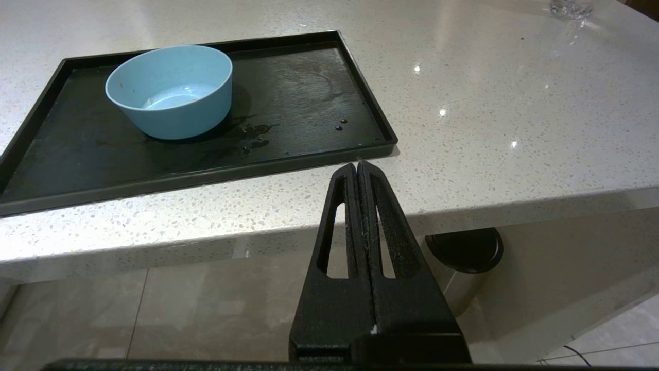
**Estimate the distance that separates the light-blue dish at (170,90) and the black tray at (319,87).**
Approximately 0.174 m.

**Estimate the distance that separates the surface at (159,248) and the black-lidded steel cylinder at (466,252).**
Approximately 0.784 m.

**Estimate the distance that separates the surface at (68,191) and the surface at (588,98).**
Approximately 0.559 m.

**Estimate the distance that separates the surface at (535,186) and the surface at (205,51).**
Approximately 0.370 m.

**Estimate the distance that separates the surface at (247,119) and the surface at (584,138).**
Approximately 0.361 m.

